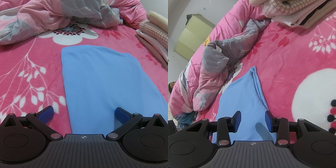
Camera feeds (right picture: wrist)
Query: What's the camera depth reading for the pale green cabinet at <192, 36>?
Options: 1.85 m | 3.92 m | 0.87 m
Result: 1.85 m
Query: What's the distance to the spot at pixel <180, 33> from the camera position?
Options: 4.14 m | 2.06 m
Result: 2.06 m
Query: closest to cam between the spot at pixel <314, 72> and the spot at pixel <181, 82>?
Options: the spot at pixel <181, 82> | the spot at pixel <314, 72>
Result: the spot at pixel <314, 72>
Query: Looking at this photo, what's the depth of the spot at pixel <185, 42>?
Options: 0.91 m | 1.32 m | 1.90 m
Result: 1.90 m
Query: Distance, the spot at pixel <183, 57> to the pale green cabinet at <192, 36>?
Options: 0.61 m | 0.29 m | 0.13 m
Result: 0.61 m
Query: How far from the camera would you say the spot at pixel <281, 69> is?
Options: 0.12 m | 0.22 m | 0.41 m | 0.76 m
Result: 0.22 m
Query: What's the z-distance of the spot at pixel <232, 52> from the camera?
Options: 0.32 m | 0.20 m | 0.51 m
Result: 0.51 m
